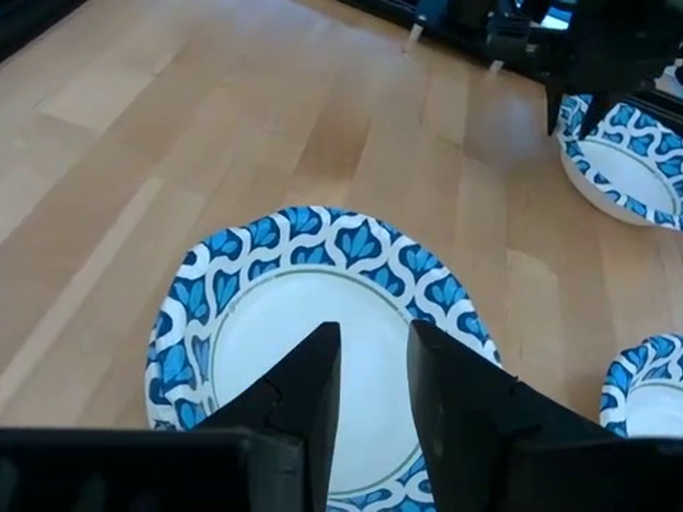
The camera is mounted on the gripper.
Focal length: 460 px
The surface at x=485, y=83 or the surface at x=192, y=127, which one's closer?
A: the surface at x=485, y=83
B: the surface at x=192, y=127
B
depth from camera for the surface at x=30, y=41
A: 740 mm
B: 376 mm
B
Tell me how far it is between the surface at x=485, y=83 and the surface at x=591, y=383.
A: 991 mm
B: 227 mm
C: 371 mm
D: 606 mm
C
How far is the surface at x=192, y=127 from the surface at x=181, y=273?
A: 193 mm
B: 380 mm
A
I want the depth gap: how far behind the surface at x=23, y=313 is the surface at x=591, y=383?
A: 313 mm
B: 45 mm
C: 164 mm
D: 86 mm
D
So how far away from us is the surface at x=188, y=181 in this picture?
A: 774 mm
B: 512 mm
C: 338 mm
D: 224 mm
C
